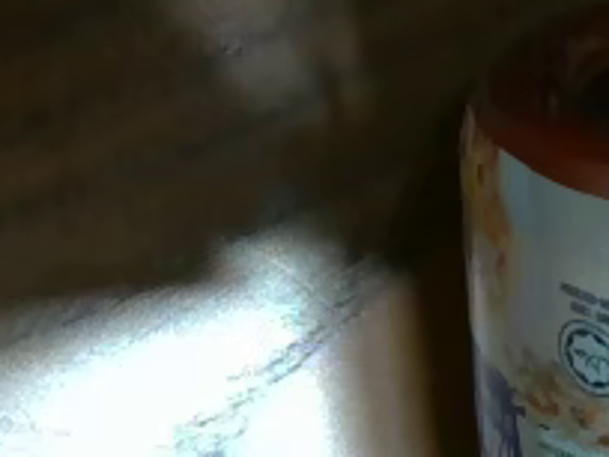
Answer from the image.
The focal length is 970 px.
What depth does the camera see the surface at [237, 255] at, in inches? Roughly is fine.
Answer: 5 inches
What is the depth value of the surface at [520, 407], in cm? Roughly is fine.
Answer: 10 centimetres
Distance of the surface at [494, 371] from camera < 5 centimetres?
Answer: no
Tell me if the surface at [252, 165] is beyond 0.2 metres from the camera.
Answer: no
